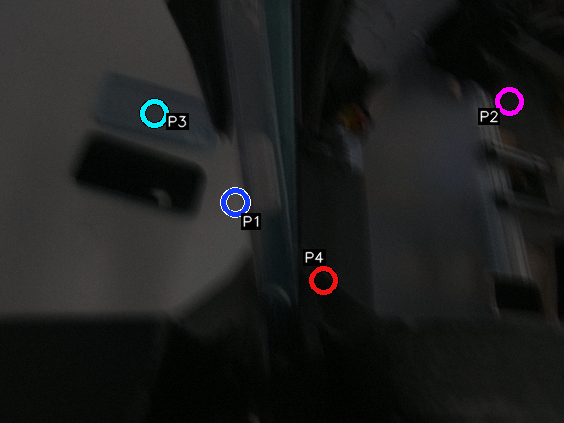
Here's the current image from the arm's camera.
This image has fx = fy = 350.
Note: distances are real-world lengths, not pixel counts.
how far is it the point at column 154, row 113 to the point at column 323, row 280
About 42.7 centimeters

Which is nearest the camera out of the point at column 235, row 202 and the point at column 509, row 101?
The point at column 235, row 202

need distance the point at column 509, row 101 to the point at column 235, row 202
About 264.9 centimeters

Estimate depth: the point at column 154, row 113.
About 45.7 centimeters

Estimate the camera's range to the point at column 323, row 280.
About 10.4 centimeters

